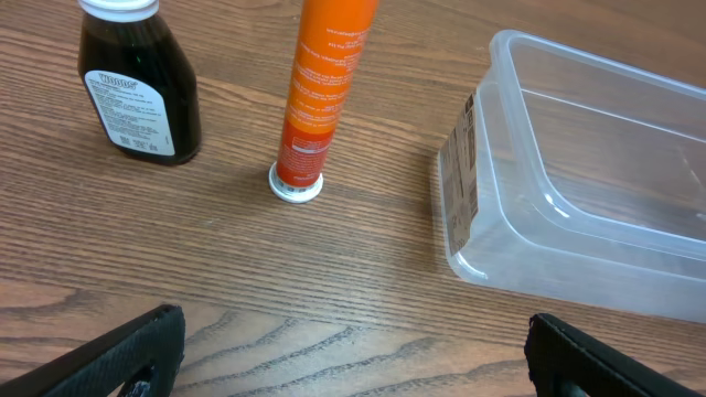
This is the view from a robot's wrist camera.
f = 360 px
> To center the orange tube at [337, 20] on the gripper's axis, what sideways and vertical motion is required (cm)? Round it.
1 to the left, then 7 up
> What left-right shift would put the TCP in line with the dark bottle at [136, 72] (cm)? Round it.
10 to the left
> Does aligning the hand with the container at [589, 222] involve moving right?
Yes.
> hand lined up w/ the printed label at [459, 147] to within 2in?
No.
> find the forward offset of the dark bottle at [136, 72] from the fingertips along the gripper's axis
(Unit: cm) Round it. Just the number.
9
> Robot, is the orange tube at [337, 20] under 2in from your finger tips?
No.
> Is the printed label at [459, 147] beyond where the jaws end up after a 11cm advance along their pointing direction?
Yes.
